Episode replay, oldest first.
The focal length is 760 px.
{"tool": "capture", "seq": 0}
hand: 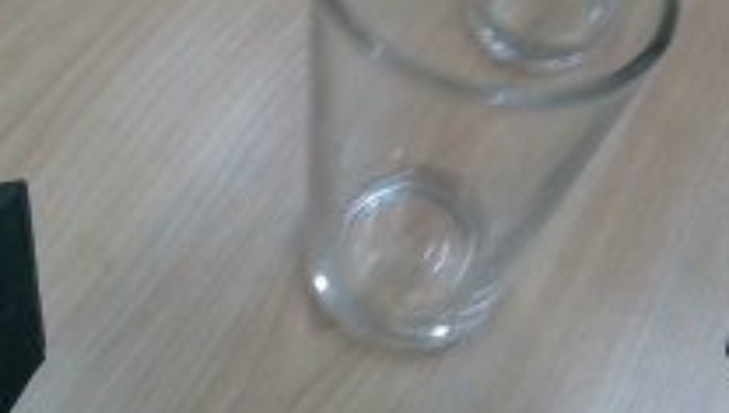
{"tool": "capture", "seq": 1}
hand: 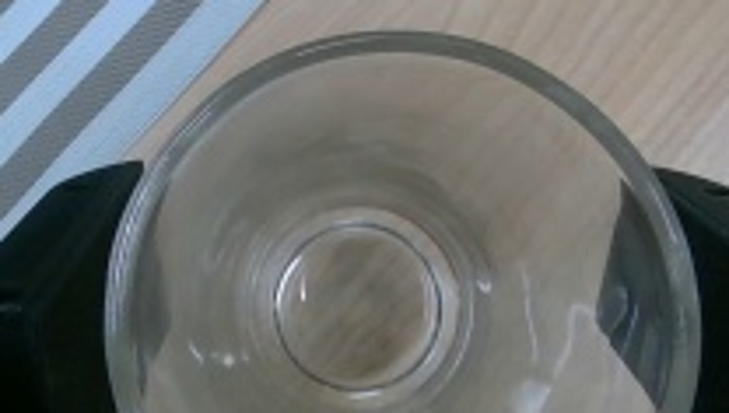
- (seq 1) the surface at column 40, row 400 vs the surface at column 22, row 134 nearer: the surface at column 40, row 400
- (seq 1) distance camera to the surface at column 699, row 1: 8.8in
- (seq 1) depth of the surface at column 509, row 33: 8.8in
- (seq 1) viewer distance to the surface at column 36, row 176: 8.6in
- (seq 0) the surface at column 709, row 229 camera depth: 9.5in
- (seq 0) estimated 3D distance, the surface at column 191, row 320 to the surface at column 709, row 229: 6.3in
